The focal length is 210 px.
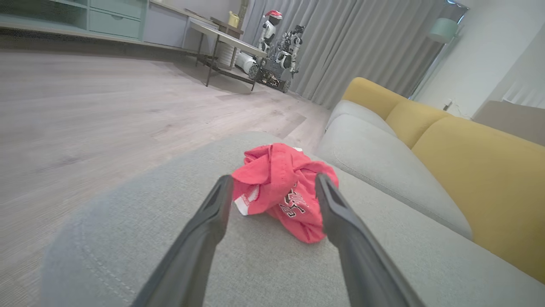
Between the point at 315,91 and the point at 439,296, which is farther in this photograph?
the point at 315,91

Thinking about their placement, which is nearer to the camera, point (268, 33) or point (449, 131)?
point (449, 131)

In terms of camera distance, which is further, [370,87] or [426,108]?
[370,87]

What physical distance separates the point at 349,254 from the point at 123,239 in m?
0.227

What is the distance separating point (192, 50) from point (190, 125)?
64.04 inches

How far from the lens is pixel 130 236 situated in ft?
0.684

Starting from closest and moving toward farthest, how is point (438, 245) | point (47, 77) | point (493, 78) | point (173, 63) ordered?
point (438, 245) → point (47, 77) → point (493, 78) → point (173, 63)

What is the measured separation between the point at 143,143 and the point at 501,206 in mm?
1386

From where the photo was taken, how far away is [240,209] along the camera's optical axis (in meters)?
0.277

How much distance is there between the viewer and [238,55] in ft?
10.981

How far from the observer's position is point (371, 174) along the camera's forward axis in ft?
2.272

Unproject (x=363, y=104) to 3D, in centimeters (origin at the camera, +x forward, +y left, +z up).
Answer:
(276.1, -121.2, 77.9)

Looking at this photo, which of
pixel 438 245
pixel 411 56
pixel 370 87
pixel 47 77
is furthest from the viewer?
pixel 411 56

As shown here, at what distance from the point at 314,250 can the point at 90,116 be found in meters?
1.151

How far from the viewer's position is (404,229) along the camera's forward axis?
38.1 cm

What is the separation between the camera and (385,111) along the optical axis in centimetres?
264.9

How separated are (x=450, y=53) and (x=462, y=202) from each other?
2.844 metres

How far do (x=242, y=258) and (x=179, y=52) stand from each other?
10.327ft

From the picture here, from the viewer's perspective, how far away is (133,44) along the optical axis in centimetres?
214.1

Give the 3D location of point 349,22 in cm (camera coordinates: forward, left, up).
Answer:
(322.7, -120.8, 221.1)

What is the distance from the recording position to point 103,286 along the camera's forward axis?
0.566 feet

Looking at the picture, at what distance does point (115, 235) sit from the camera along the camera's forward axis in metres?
0.206

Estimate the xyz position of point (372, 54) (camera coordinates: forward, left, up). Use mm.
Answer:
(3282, -1598, 1734)
